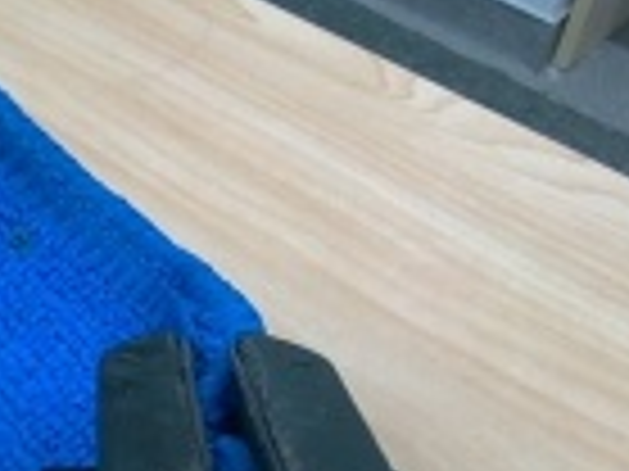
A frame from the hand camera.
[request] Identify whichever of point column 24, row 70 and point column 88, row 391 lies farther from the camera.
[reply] point column 24, row 70
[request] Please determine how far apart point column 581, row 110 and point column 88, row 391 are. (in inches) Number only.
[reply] 58
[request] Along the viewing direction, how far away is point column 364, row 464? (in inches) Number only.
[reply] 3
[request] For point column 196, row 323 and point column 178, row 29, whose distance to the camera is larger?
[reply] point column 178, row 29
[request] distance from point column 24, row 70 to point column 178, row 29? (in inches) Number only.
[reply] 3
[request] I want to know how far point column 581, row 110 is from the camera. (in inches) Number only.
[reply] 59
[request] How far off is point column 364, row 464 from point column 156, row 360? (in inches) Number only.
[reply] 1
